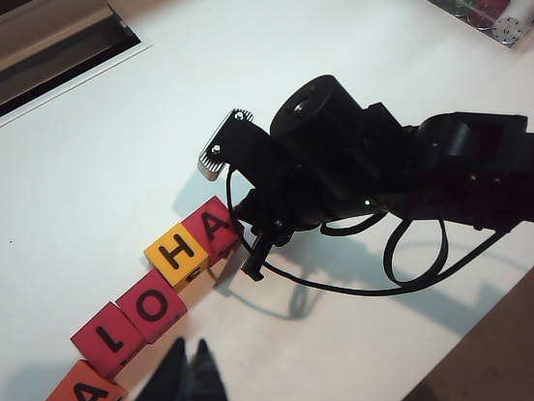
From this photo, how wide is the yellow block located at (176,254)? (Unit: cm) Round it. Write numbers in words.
five centimetres
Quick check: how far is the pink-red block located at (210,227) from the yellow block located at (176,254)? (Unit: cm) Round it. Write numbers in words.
five centimetres
